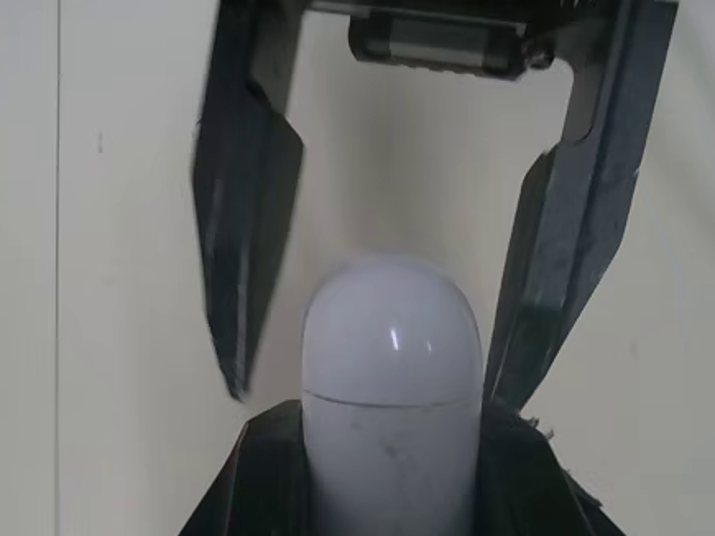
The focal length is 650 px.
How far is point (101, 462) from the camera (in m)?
0.255
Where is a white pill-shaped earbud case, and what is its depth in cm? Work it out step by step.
Location: (392, 446)
Endpoints: (303, 434), (479, 434)
Size in the image = 479 - 303 = 176 px
True size ≈ 2.0 cm
Depth = focal length · true size / size in the image = 650 · 2.0 / 176 = 7.4 cm
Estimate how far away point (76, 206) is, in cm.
30.4
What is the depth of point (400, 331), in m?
0.069
